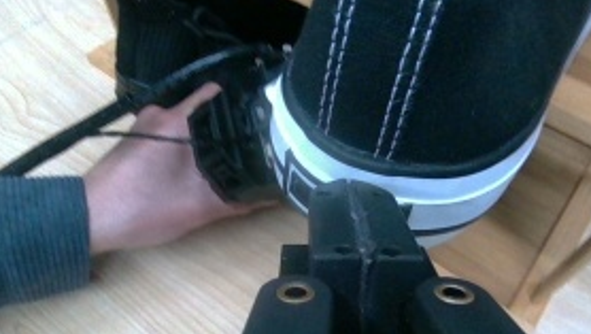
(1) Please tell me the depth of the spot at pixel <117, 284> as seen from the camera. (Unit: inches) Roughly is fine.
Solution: 13 inches
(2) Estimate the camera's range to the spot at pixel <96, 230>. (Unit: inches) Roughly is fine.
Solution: 10 inches
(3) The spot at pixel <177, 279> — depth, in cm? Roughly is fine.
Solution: 33 centimetres
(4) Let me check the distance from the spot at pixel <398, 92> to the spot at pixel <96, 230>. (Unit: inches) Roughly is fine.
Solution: 8 inches
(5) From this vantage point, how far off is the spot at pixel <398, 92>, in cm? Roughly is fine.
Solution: 14 centimetres
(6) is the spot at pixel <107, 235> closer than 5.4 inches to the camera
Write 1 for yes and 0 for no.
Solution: 0
